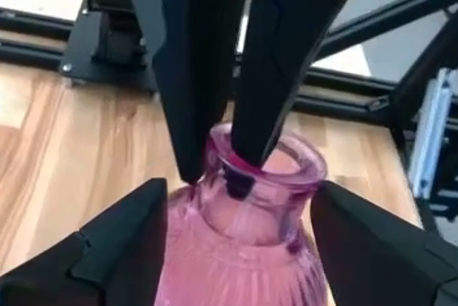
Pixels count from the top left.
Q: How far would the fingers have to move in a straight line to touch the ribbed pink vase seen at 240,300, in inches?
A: 1.0 in
